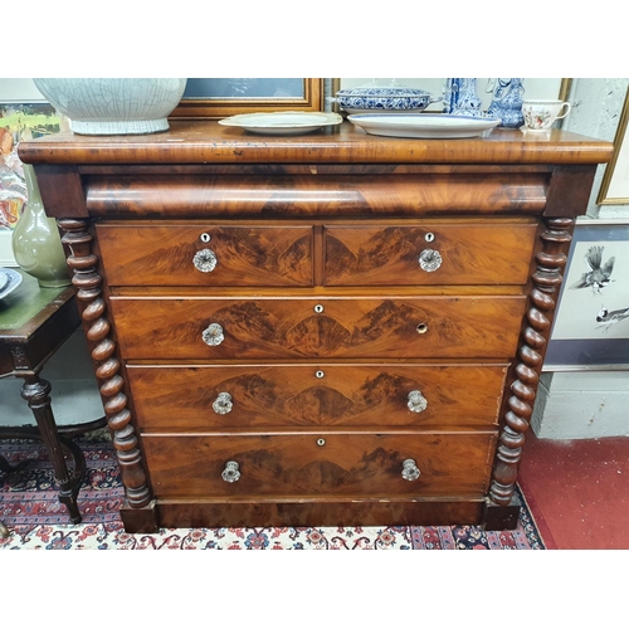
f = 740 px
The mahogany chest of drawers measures 1.13 metres across.
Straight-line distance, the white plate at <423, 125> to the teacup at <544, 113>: 0.33 metres.
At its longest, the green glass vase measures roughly 0.33 metres.
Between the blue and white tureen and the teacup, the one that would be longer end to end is the blue and white tureen.
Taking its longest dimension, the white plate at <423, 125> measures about 0.33 metres.
